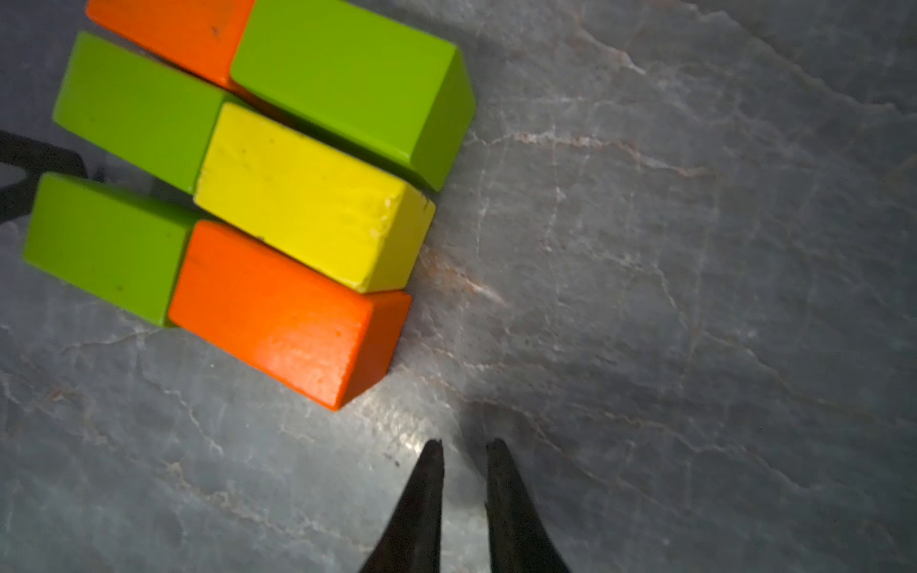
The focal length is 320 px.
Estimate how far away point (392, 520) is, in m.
0.065
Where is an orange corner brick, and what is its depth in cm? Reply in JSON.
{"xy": [313, 333], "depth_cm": 8.5}
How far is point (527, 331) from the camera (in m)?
0.104
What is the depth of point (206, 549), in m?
0.127
